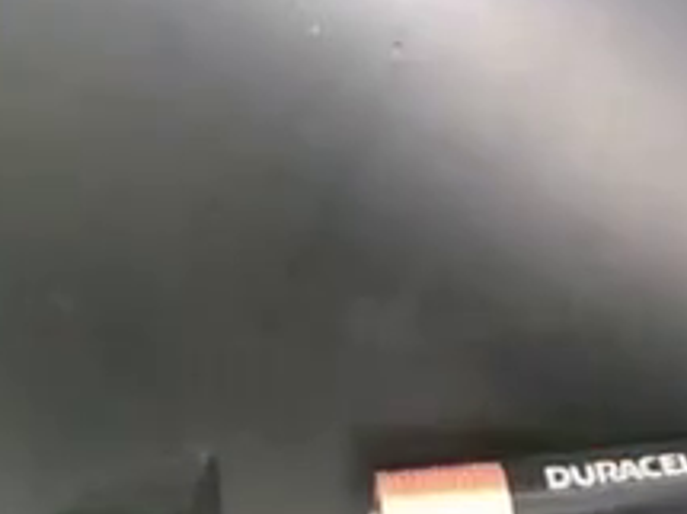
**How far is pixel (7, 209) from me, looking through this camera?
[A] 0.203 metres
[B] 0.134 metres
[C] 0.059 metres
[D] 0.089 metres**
B

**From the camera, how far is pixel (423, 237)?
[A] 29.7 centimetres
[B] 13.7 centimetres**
B

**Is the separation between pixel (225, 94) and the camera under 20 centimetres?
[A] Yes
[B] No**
A

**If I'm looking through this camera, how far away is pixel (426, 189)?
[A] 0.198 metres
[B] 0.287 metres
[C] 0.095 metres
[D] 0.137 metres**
D

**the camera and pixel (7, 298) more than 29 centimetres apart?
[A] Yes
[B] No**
B

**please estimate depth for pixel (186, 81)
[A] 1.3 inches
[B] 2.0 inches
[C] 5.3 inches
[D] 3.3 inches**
C

